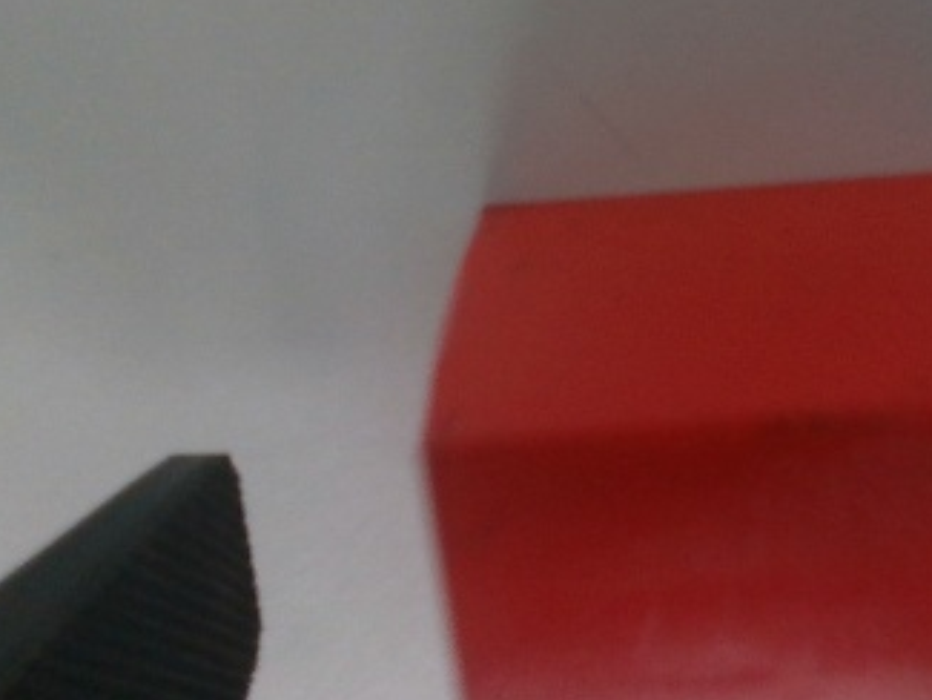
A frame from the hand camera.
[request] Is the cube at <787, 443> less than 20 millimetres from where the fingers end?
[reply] No
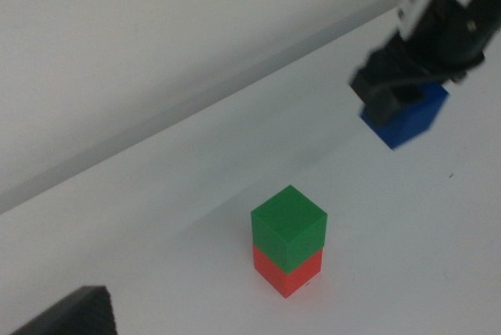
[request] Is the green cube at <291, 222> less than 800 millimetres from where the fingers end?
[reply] Yes
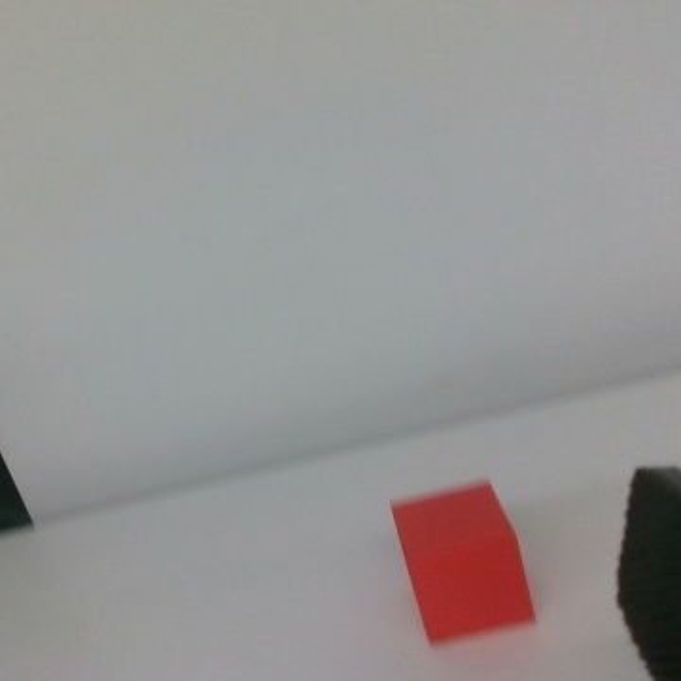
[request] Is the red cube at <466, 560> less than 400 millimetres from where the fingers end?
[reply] Yes
